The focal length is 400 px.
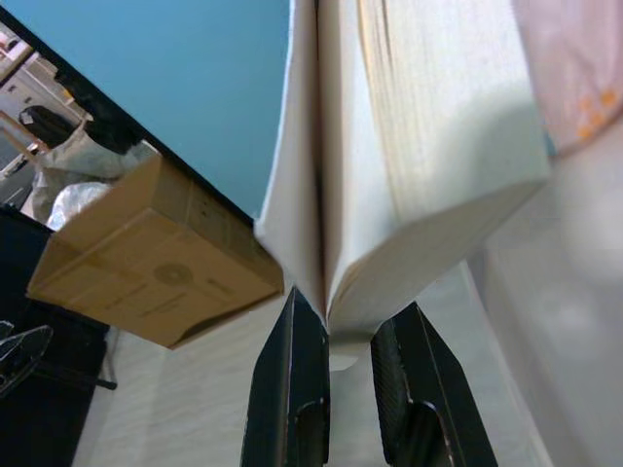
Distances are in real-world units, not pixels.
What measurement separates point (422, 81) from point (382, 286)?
0.099 feet

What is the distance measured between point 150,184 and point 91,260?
0.22 metres

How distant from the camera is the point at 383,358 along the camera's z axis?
0.08 metres

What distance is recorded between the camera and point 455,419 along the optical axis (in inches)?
2.49

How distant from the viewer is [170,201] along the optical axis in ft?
2.77

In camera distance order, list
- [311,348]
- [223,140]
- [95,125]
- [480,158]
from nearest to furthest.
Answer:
[480,158] → [311,348] → [223,140] → [95,125]

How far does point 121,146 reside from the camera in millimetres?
1153

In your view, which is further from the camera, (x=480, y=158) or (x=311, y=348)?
(x=311, y=348)

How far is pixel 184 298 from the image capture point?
1.01 meters

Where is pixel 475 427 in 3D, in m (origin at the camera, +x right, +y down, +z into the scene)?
(0.026, 0.031, 0.063)

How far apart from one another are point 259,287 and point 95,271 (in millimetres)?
382

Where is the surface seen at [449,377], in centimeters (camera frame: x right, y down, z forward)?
(2.4, 2.6, 6.9)

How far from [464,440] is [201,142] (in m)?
0.88

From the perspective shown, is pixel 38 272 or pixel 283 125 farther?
pixel 38 272

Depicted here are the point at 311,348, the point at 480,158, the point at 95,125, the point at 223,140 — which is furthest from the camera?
the point at 95,125

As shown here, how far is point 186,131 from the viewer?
84.7cm

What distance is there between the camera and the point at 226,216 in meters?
0.99

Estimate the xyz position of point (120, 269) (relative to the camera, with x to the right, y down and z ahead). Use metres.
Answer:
(-0.440, 0.091, 0.901)

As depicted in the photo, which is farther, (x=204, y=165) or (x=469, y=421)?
(x=204, y=165)

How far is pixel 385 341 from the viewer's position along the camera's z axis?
0.08 m

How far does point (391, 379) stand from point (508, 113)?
0.161 feet

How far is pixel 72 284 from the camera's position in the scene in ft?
3.00
